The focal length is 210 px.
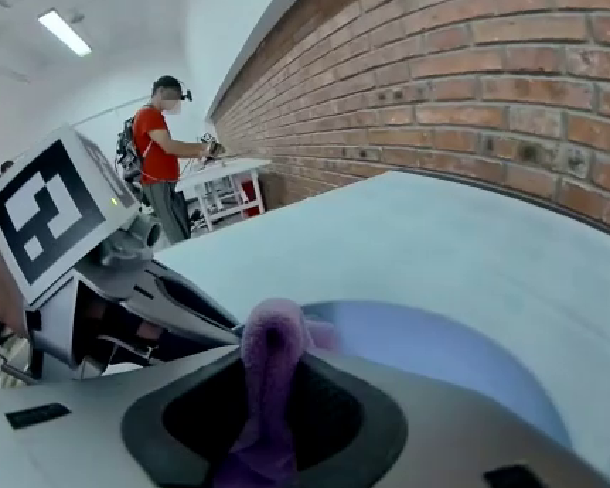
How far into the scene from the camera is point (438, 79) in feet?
1.277

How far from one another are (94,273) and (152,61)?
4285 mm

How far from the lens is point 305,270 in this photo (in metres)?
0.266

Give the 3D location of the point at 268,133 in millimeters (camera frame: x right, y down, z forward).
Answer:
(-237, -760, 1352)

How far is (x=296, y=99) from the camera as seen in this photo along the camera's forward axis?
0.905 meters

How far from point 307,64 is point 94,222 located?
99.0 centimetres

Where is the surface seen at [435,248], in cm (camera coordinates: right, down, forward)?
(16.8, 0.6, 26.0)

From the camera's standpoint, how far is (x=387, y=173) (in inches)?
22.42

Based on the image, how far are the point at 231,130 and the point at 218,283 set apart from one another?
8.152ft

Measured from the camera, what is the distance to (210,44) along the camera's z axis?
4.075 ft

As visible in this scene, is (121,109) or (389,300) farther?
(121,109)

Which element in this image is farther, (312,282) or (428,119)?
(428,119)

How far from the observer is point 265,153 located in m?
1.537

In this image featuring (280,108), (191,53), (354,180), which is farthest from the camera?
(191,53)

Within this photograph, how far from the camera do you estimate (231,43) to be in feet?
3.004

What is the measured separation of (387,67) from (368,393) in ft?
2.318

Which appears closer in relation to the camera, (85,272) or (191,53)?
(85,272)

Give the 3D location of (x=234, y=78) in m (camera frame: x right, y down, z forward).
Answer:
(-0.525, -1.332, 1.385)

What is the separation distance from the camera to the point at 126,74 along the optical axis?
2.080m

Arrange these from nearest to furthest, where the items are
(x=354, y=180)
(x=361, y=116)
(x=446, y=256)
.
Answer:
(x=446, y=256) → (x=361, y=116) → (x=354, y=180)

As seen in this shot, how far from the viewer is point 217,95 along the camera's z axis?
1714 millimetres

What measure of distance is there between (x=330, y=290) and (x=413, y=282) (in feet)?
0.295

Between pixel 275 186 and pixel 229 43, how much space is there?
1.018 m
